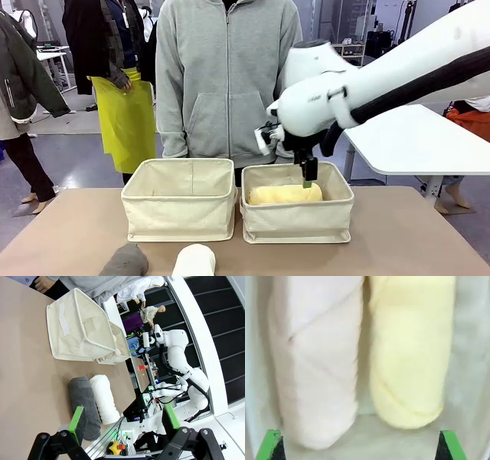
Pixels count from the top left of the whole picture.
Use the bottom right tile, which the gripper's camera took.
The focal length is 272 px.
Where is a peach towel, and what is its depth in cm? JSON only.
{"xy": [315, 328], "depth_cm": 19.9}
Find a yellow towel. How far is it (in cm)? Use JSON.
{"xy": [410, 313], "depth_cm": 21.7}
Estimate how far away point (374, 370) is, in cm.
25.9
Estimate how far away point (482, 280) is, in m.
0.254
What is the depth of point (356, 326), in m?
0.218
